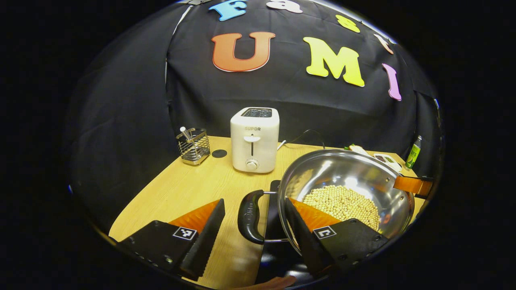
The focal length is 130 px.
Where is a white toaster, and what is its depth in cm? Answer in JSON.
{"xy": [255, 122], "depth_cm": 28.0}
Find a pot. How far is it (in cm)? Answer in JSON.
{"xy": [336, 167], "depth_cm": 23.7}
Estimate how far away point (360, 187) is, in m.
0.207
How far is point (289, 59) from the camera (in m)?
0.453
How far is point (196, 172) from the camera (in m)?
0.325
